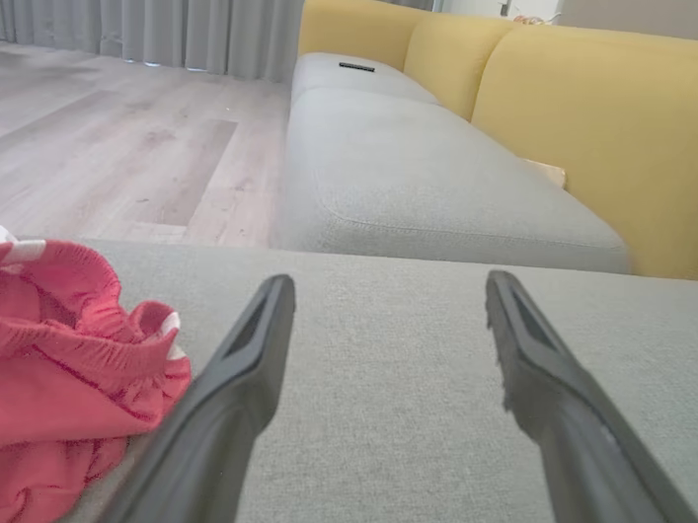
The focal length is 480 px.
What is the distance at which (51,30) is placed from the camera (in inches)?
134.06

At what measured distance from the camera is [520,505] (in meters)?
0.256

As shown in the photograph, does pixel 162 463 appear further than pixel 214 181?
No

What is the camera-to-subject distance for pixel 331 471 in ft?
0.859

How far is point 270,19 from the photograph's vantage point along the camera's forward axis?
3496 mm

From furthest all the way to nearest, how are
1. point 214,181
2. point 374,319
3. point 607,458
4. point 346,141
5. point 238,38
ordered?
point 238,38, point 214,181, point 346,141, point 374,319, point 607,458

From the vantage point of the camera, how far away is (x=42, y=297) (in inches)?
10.86

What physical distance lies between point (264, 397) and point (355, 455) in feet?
0.683

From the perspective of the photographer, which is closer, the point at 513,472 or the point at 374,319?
the point at 513,472

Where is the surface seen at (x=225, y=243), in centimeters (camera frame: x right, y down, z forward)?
(-32.1, -4.9, 129.4)

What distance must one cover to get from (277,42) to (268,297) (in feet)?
12.730

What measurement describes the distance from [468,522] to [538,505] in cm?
4.3

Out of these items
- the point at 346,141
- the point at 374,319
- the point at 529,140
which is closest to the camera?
the point at 374,319

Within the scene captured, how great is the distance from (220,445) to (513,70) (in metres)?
1.560

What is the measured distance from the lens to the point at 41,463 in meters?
0.215

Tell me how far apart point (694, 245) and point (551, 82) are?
0.636 m

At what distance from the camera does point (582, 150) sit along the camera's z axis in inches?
40.34

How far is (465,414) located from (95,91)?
278.9cm

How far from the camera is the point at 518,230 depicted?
29.01 inches

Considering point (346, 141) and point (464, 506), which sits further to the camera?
point (346, 141)

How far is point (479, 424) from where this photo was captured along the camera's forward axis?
301mm

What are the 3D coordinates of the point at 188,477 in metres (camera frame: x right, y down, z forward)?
(-0.020, 0.028, 0.064)

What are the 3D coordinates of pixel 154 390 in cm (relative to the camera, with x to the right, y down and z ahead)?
(-10.5, 7.0, 27.1)
